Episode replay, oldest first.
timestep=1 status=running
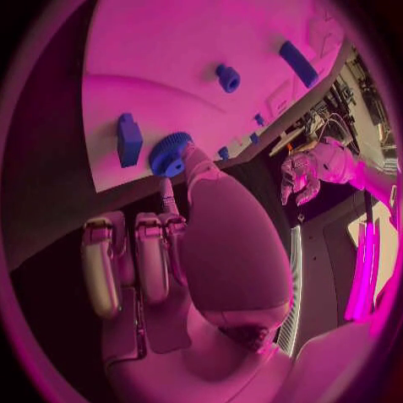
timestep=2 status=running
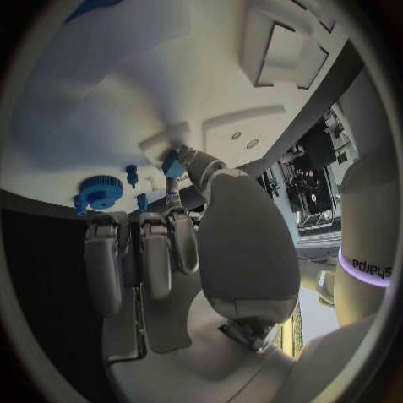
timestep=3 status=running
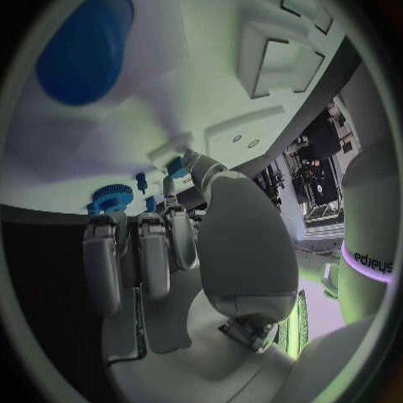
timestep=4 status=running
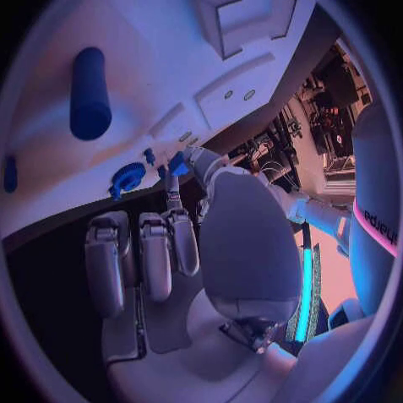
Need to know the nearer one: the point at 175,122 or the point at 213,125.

The point at 175,122.

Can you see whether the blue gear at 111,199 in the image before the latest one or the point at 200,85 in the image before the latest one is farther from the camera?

The blue gear at 111,199 in the image before the latest one.

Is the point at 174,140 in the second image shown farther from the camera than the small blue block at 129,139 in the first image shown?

Yes.

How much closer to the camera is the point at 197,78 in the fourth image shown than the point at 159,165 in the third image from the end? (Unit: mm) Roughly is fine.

41mm.

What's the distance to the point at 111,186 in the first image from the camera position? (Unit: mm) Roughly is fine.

112mm.

